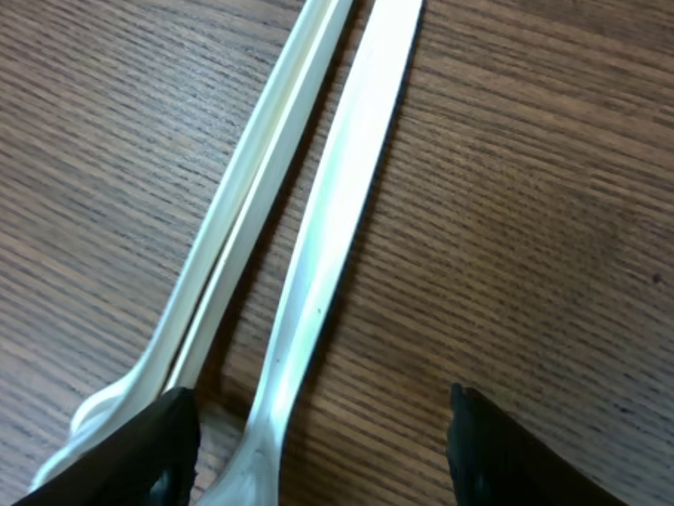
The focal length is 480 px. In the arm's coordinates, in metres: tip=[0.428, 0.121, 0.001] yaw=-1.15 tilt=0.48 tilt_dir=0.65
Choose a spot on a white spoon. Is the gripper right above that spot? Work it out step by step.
White spoon: at (388, 55)
Spot straight below the gripper: (328, 394)
Gap right in the picture ≈ 0.013 m
Gap up in the picture ≈ 0.073 m
Picture right, in the arm's axes = (cos(yaw), sin(yaw)) = (cos(-1.15), sin(-1.15)) = (0.408, -0.913)
Picture up, in the arm's axes = (-sin(yaw), cos(yaw)) = (0.913, 0.408)
Move = gap right × picture right + gap up × picture up = 0.013 × (0.408, -0.913) + 0.073 × (0.913, 0.408) = (0.072, 0.018) m
New position = tip + move = (0.428, 0.121) + (0.072, 0.018) = (0.500, 0.139) m
Distance to move = √(0.072² + 0.018²) = 0.074 m
Lined up (within 0.02 m)? 0.074 ≥ 0.02, so no
